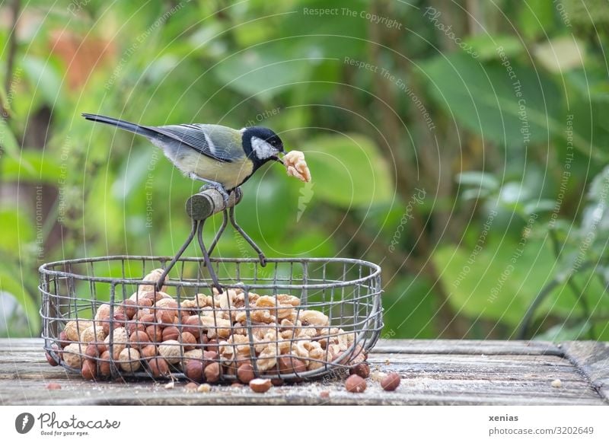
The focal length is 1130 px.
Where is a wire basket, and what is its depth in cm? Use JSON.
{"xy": [219, 323], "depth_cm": 76.6}
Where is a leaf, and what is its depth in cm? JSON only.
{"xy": [502, 281], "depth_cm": 115.8}
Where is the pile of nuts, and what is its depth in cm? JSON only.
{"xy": [204, 338], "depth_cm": 75.6}
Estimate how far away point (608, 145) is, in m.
1.13
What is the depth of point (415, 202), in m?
1.26
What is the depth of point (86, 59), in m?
1.42
